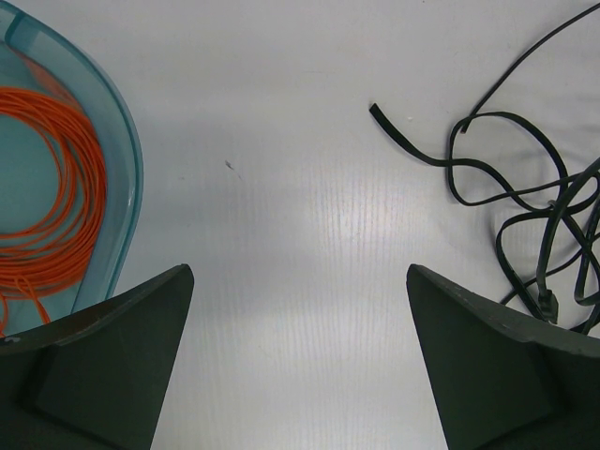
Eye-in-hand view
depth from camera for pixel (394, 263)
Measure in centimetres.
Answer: 27.8cm.
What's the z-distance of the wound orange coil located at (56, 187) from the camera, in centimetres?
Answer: About 23.9cm.
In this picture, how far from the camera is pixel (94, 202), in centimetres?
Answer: Around 24.0cm.
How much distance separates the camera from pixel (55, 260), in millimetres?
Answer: Roughly 241mm.
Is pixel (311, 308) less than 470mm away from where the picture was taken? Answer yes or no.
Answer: Yes
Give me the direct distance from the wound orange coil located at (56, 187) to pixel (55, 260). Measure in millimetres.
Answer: I'd say 48mm.
